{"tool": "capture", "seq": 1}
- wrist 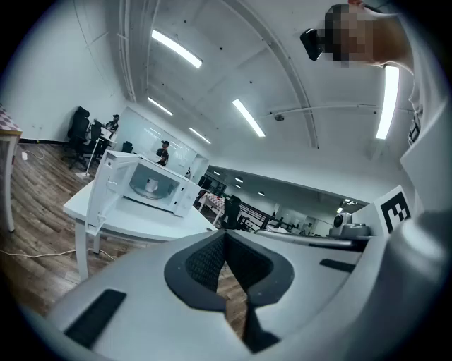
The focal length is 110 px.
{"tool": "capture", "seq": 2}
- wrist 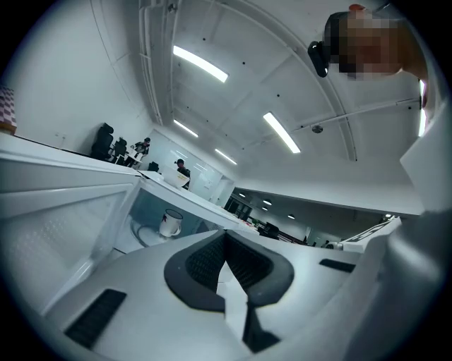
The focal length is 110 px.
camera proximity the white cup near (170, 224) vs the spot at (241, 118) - the white cup near (170, 224)
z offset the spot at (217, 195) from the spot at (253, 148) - 3.4 ft
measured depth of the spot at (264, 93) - 6.9 ft
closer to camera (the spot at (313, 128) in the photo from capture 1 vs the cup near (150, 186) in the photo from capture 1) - the cup near (150, 186) in the photo from capture 1
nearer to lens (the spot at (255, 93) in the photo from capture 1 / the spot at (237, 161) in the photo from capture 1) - the spot at (255, 93) in the photo from capture 1
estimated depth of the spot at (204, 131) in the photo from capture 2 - 16.5 ft
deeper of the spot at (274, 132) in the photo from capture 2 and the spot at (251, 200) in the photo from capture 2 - the spot at (251, 200) in the photo from capture 2
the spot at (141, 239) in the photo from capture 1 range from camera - 1.1 ft
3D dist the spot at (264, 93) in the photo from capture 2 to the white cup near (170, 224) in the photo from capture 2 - 10.1 ft
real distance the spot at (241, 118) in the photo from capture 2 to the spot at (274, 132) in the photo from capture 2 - 3.8 ft
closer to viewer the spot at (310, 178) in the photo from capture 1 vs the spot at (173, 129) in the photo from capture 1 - the spot at (310, 178) in the photo from capture 1
